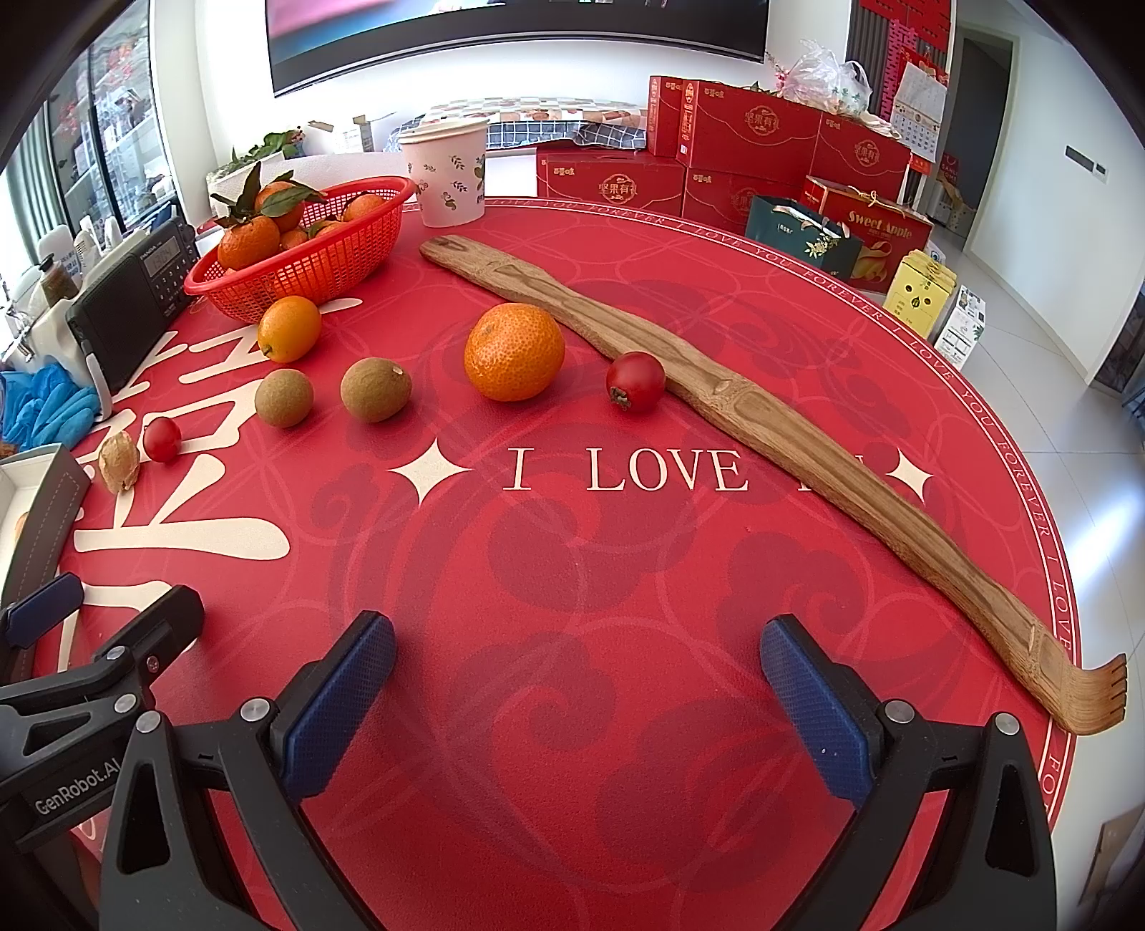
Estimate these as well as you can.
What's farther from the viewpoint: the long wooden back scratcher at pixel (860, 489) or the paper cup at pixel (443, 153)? The paper cup is further.
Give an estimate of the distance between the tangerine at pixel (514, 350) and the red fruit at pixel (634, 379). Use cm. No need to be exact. My estimate is 4 cm.
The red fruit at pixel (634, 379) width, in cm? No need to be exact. Around 2 cm, I'd say.
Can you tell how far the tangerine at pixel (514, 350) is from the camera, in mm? Depth: 142 mm.
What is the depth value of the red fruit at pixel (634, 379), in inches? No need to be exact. The red fruit at pixel (634, 379) sits about 6 in away.
